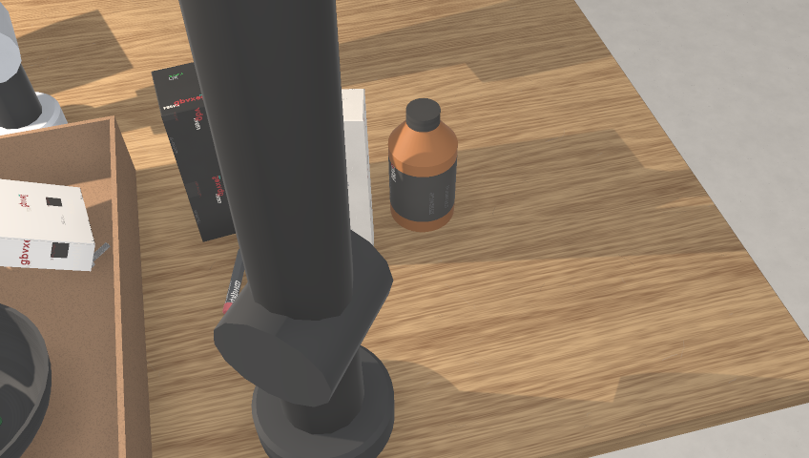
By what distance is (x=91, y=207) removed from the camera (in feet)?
2.50

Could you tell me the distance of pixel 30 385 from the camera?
2.029 feet

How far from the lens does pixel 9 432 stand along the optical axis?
0.60 meters

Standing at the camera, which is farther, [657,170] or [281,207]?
[657,170]

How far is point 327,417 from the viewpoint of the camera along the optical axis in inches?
21.70

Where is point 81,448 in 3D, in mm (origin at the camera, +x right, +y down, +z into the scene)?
(-251, 171, 599)

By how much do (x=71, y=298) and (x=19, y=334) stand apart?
7.9 centimetres

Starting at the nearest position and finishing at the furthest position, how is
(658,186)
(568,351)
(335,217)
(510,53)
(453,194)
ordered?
(335,217)
(568,351)
(453,194)
(658,186)
(510,53)

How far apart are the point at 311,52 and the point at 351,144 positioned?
281 millimetres

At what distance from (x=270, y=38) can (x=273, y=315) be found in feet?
0.65

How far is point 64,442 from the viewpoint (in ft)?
1.98

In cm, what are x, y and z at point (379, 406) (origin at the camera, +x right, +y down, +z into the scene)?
(-1.9, 13.5, 58.5)

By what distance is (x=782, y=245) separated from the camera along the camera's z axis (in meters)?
1.79

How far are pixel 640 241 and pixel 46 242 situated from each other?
526 millimetres

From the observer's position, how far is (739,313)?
0.68 m

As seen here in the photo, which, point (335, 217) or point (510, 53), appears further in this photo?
point (510, 53)

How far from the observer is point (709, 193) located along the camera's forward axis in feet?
6.24
